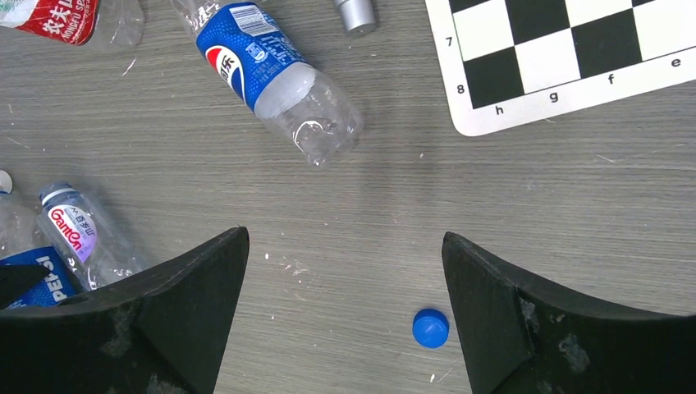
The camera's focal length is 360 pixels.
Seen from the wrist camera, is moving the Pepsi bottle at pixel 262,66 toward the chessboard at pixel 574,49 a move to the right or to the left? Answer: Right.
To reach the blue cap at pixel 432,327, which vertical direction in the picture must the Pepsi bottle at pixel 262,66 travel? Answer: Down.
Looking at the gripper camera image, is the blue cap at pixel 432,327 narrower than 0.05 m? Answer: Yep.
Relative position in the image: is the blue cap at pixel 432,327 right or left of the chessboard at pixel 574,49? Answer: Left.
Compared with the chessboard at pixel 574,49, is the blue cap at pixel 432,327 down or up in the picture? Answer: Down.
